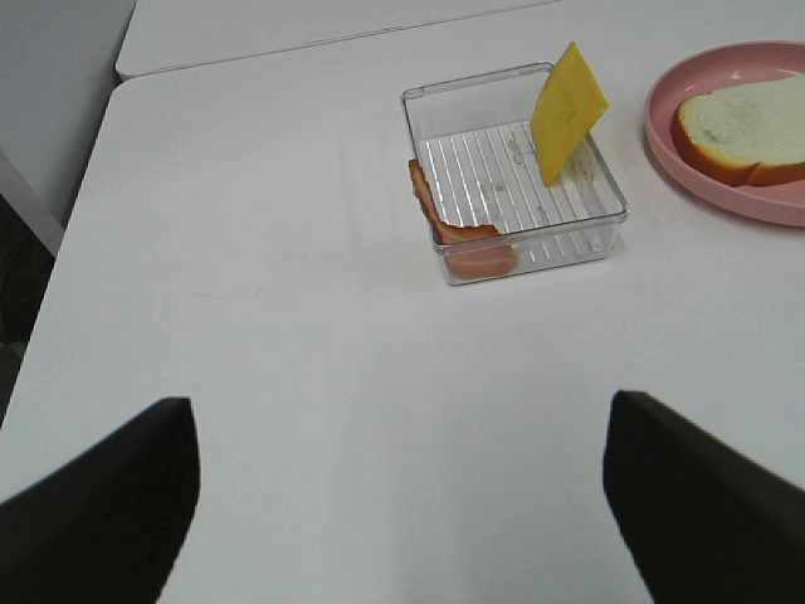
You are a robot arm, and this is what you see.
If someone at the camera is told to take the rightmost of the two, which do they pick, the bacon at [437, 223] or the cheese at [569, 112]?
=> the cheese
Seen from the camera, does reaching the bacon at [437, 223] from its right put the hand between the cheese at [569, 112] and the bacon at [437, 223]?
=> yes
